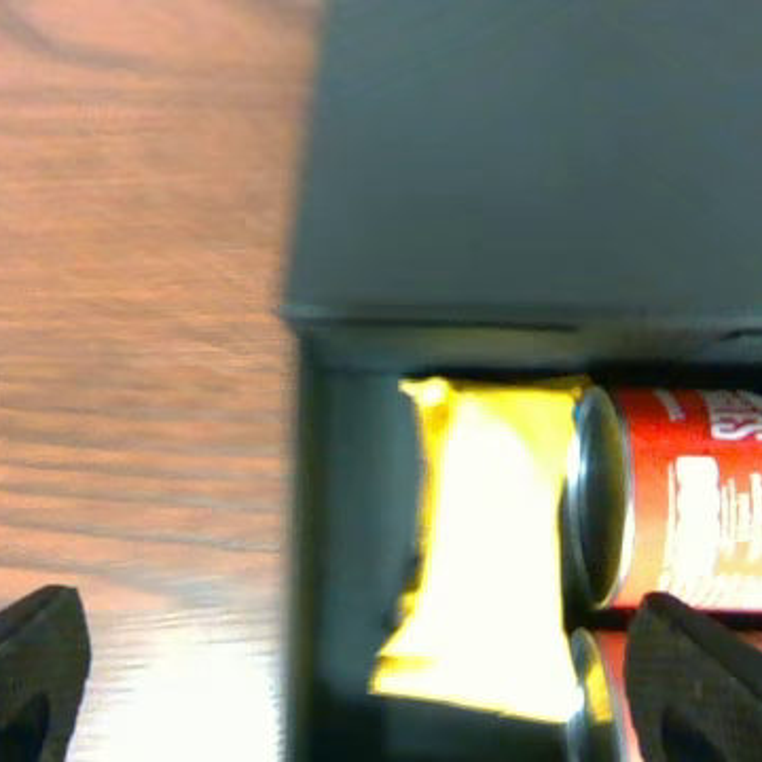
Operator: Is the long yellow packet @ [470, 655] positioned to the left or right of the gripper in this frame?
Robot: The long yellow packet is positioned to the gripper's right.
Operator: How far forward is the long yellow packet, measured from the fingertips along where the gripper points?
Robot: The long yellow packet lies ahead of the gripper tips, along the gripper axis, by 8.9 cm.
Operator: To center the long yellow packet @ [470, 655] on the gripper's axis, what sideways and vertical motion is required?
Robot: The sideways and vertical offset from the gripper's axis to the long yellow packet @ [470, 655] is 3.9 cm right and 10.4 cm down.
